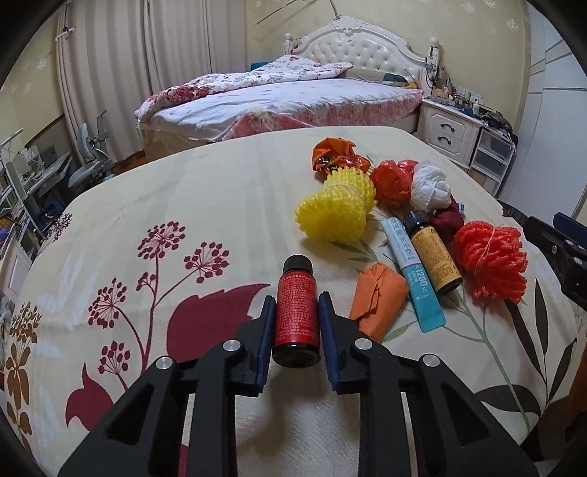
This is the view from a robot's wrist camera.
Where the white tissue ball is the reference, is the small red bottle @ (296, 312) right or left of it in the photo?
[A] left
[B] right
A
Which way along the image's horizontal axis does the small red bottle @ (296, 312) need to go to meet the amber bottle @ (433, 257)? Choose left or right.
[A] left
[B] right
B
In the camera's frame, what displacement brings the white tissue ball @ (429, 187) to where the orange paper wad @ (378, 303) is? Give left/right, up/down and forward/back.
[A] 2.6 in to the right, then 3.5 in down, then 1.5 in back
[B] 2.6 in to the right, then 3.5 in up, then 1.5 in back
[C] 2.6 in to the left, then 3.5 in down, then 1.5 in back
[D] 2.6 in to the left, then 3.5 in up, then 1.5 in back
C
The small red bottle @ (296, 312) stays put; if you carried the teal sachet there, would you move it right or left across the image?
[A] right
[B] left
B
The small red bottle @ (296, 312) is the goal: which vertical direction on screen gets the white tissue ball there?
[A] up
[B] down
B
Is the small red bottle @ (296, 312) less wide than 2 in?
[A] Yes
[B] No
A
